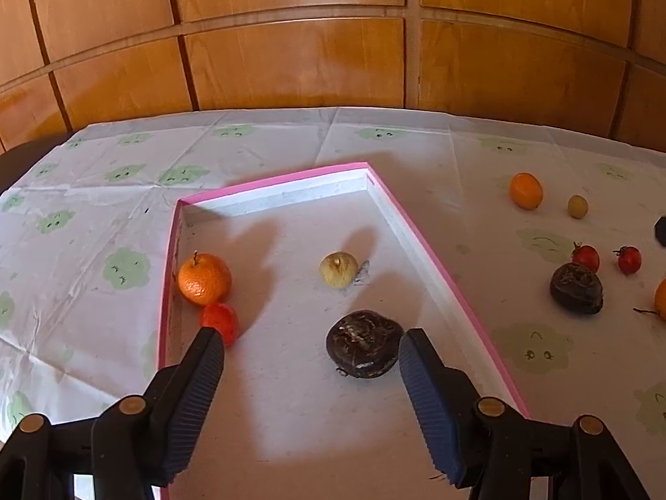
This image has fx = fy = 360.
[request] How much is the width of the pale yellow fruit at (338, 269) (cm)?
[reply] 2.6 centimetres
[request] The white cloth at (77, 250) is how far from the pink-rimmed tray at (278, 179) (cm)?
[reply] 23.2 centimetres
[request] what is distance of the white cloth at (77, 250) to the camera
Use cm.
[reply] 33.5 centimetres
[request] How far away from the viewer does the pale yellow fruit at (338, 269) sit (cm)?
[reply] 25.4 centimetres
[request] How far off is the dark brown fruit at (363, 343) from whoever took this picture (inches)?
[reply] 7.9 inches
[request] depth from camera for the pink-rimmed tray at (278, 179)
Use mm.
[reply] 344 millimetres
